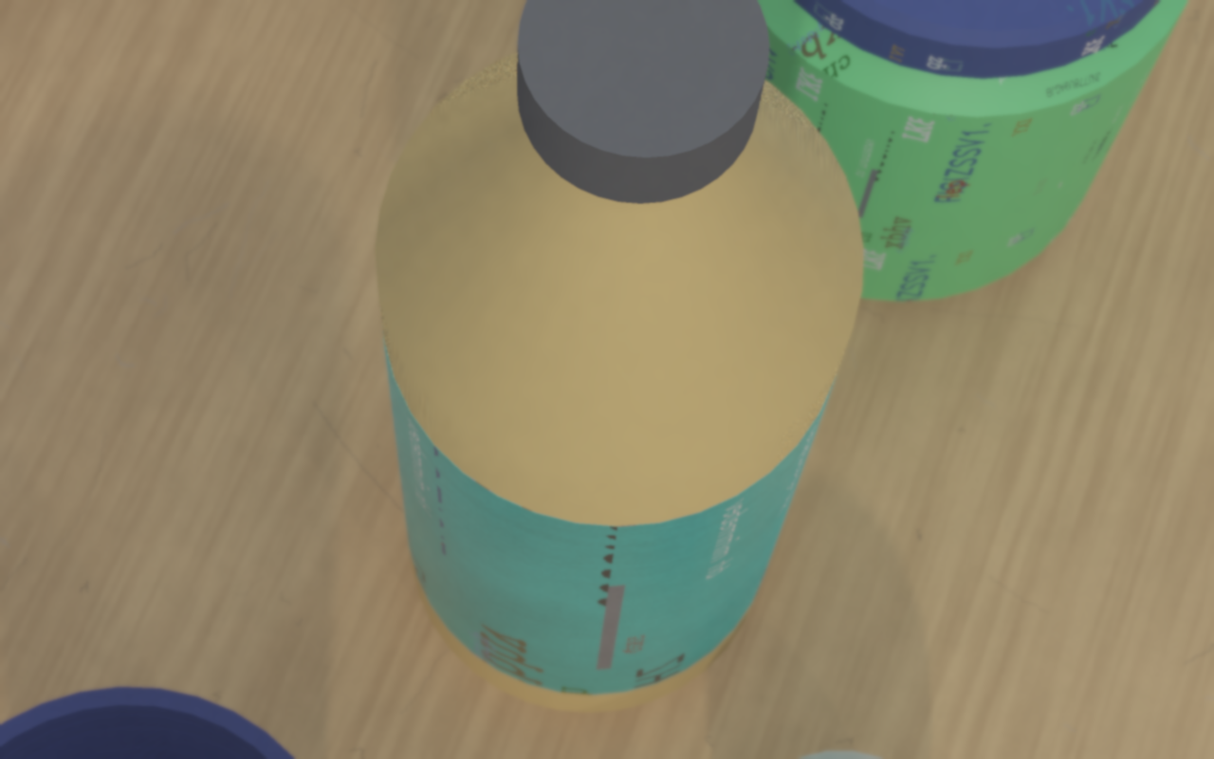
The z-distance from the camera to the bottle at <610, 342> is 32.2 centimetres.
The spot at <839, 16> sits 41.0 centimetres from the camera.
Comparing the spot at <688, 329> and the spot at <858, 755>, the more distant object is the spot at <858, 755>.
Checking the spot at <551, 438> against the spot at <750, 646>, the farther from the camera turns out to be the spot at <750, 646>.
